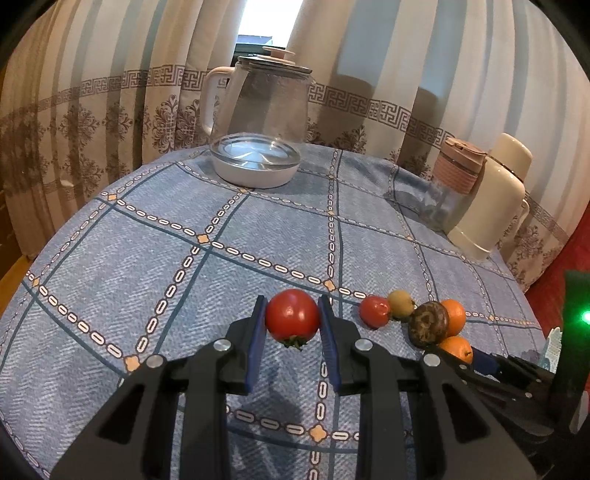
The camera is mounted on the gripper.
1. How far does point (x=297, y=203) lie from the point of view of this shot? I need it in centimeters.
~31.0 cm
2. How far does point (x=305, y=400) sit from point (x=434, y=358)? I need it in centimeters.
~9.6 cm
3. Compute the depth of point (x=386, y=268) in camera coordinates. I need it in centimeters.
~24.0 cm
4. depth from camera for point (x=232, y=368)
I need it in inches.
~2.7 in
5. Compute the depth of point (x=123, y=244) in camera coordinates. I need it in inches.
~6.5 in
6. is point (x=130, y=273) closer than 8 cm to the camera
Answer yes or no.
no
